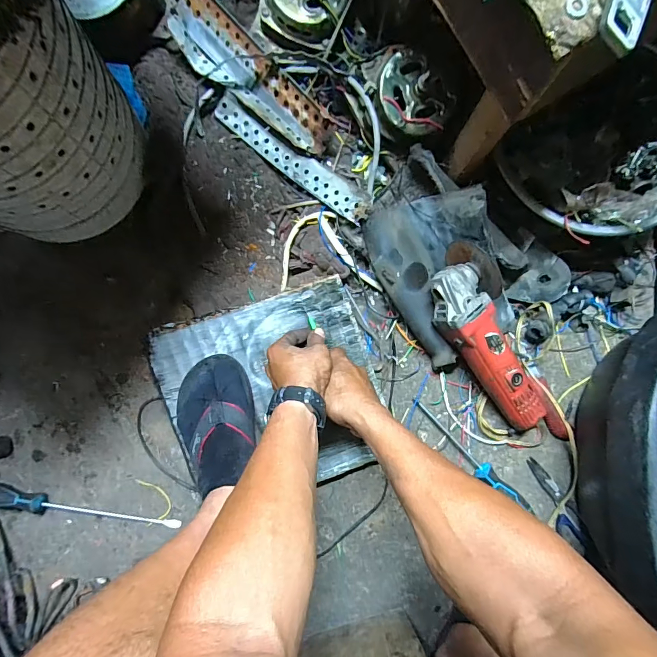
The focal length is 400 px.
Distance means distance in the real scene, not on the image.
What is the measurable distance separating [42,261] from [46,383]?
18.4 centimetres

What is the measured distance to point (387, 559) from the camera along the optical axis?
1.965ft

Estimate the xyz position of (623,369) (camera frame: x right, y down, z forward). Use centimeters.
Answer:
(37.0, 5.3, 49.8)

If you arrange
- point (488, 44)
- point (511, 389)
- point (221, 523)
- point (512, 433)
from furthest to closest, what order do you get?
point (512, 433) → point (511, 389) → point (488, 44) → point (221, 523)

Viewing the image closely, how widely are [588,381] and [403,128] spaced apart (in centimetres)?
47.3

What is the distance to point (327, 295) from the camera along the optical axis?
0.605 metres

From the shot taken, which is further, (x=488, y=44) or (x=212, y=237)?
(x=212, y=237)

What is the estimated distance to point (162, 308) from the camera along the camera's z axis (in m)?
0.627

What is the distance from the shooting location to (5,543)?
1.897 feet

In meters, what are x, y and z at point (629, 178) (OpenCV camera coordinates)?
(0.392, -0.192, 0.541)

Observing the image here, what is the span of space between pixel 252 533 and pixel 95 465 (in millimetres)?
423

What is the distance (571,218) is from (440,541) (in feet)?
1.509

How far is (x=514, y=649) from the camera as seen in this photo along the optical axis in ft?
0.870

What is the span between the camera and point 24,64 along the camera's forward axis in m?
0.358

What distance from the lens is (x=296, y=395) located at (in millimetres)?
439

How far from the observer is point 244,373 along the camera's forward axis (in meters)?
0.574

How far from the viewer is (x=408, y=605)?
58.9 centimetres

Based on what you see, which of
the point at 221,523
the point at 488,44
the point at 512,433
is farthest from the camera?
the point at 512,433

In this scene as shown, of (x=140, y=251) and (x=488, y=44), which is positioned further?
(x=140, y=251)

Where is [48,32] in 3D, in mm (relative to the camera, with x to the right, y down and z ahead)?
(-241, -252, 378)

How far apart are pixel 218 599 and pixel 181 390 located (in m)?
0.337

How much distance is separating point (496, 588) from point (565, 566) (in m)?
0.052

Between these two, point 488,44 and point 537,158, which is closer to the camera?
point 488,44
